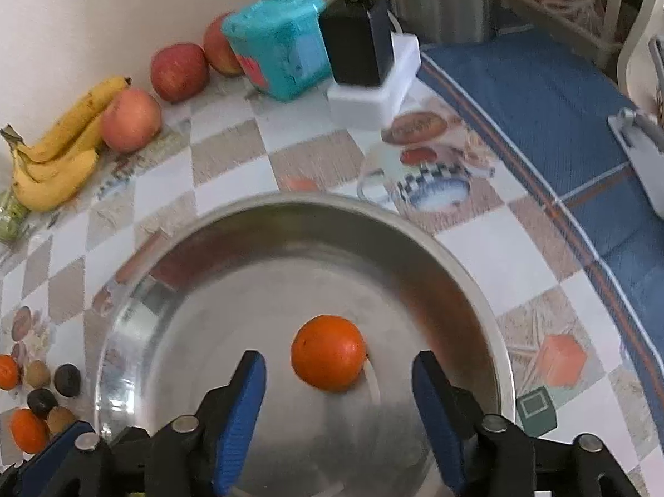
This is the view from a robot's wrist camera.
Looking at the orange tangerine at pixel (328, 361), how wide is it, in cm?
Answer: 3.7
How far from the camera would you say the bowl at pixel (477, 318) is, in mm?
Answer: 141
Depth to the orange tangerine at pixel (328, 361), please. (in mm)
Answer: 150
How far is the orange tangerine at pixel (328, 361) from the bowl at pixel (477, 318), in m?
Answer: 0.069
